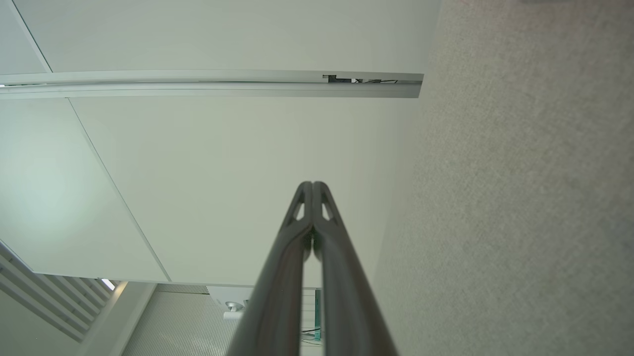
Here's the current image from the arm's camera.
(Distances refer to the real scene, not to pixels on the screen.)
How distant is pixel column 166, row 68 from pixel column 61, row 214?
844mm.
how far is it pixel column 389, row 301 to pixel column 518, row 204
355mm.
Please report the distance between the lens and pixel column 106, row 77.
637mm.
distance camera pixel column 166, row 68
622mm.
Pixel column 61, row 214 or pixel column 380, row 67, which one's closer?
Pixel column 380, row 67.
